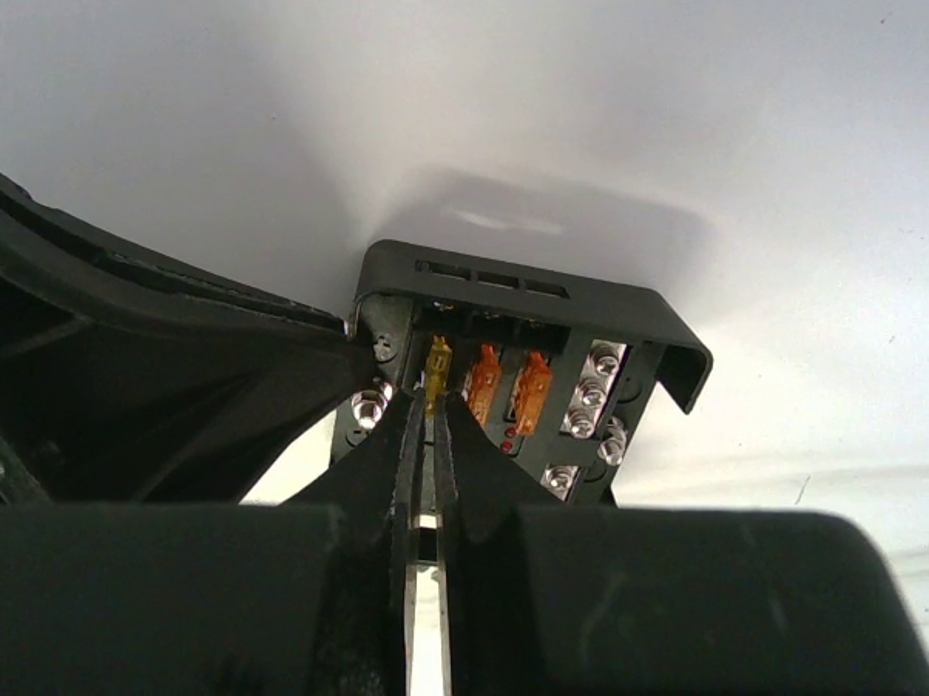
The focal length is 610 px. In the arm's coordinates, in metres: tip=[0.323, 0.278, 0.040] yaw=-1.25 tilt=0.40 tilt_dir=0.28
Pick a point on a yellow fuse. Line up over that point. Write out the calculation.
Yellow fuse: pixel (440, 355)
Where the gripper would land: (418, 341)
Offset right in the image: about 0.006 m
Offset up in the image: about 0.012 m, ignoring height (the point only appears below the landing spot because of the viewpoint)
Image right, in the arm's axes = (cos(yaw), sin(yaw)) = (cos(-1.25), sin(-1.25)) = (0.315, -0.949)
Image up, in the arm's axes = (-sin(yaw), cos(yaw)) = (0.949, 0.315)
Move = offset right * image right + offset up * image up = 0.006 * (0.315, -0.949) + 0.012 * (0.949, 0.315) = (0.013, -0.002) m
Target = tip + move = (0.323, 0.278) + (0.013, -0.002) = (0.336, 0.276) m
Length of the move = sqrt(0.013^2 + (-0.002)^2) = 0.013 m
Lined up already (within 0.02 m)? 0.013 < 0.02, so yes
